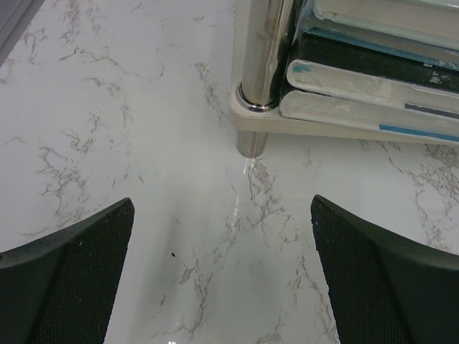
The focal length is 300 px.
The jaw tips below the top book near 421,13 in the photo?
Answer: Yes.
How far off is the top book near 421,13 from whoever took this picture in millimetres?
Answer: Approximately 119 millimetres.
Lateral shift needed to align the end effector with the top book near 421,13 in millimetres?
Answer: Right by 81 millimetres.
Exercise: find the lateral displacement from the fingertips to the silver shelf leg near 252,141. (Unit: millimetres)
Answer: Right by 23 millimetres.
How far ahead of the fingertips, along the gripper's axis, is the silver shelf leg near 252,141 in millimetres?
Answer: Approximately 82 millimetres.
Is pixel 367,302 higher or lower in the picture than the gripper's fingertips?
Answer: Lower.
